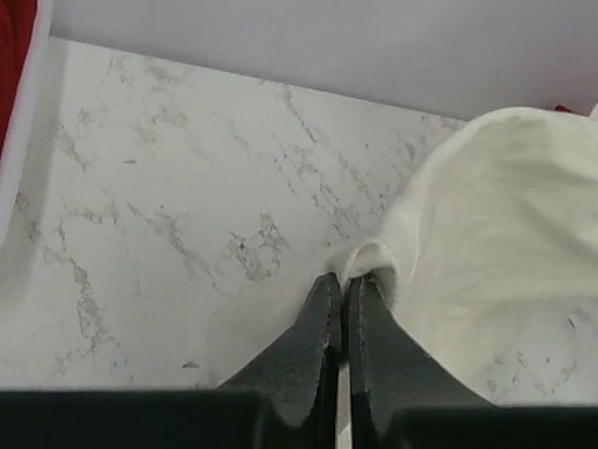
1. Distance from the surface at column 160, row 96 to the surface at column 50, row 74?
I get 4.6 inches.
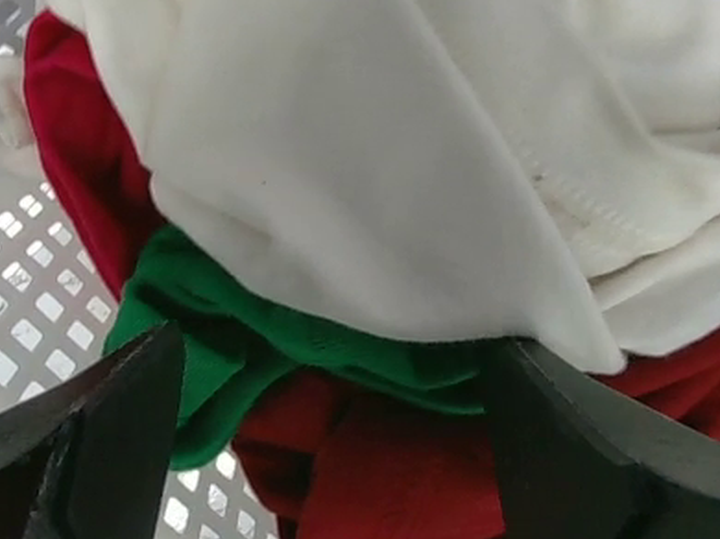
2. Distance from the surface at column 277, row 224 to the surface at column 410, row 185?
I get 1.1 inches.
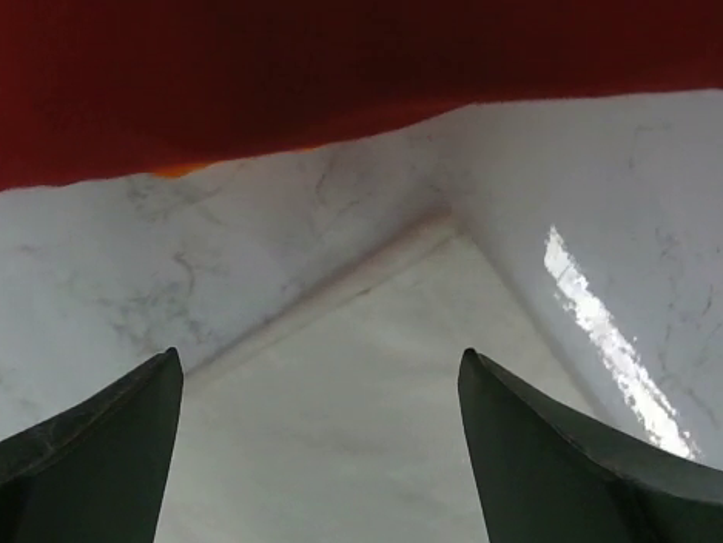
3. Distance from the surface at column 552, row 233 to the surface at column 668, row 494?
I get 4.7 inches.
